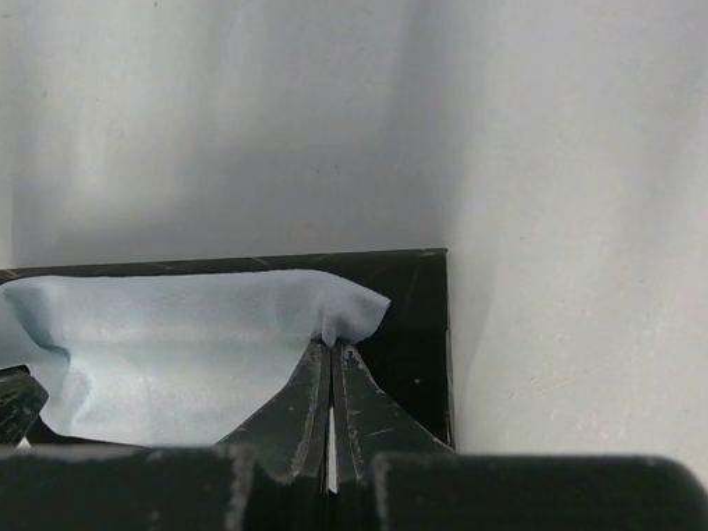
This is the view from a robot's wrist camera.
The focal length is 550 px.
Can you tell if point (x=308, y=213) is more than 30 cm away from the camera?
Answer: No.
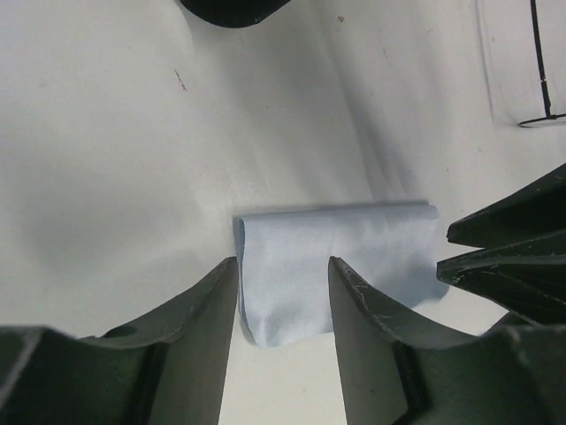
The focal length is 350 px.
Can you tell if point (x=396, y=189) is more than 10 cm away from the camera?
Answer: Yes.
